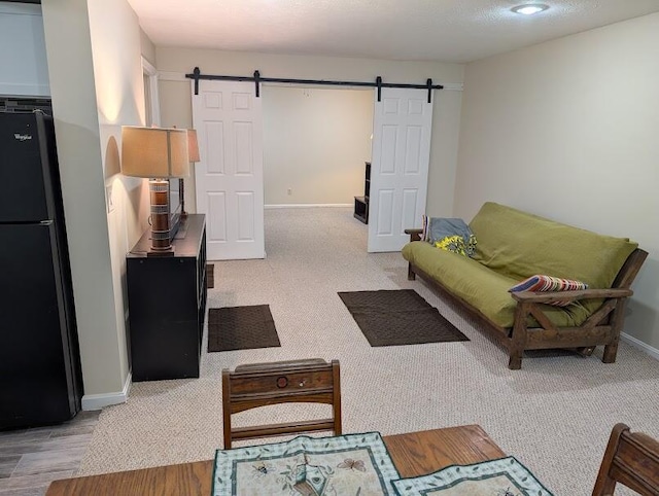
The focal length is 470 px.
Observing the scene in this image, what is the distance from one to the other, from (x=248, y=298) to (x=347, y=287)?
0.99 metres

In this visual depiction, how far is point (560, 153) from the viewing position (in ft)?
13.7

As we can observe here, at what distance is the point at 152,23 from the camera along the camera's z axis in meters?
3.86

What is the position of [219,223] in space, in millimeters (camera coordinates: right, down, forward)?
(-1278, -282, 5457)

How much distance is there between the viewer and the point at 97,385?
2588 millimetres

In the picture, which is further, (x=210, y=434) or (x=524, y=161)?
(x=524, y=161)

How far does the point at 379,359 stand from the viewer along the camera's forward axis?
10.6 feet

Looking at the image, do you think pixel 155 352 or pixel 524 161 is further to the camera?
pixel 524 161

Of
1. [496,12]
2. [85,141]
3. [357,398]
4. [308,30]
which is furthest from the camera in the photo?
[308,30]

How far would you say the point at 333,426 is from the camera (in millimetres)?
1384

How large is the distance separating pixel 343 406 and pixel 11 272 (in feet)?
5.95

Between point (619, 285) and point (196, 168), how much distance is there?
4208mm

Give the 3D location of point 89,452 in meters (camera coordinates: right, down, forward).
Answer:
(-1.15, 0.97, 2.23)

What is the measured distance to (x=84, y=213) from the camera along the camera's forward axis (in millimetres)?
2379

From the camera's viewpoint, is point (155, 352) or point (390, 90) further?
point (390, 90)

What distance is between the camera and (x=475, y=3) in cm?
305

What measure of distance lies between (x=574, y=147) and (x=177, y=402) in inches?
145

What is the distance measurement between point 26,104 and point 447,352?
300 centimetres

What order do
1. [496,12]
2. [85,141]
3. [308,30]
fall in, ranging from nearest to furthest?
1. [85,141]
2. [496,12]
3. [308,30]

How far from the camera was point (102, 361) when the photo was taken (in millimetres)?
2572

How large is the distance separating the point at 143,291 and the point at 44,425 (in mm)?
828

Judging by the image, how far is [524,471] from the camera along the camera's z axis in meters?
1.11

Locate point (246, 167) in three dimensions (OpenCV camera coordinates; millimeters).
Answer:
(-955, -931, 5395)
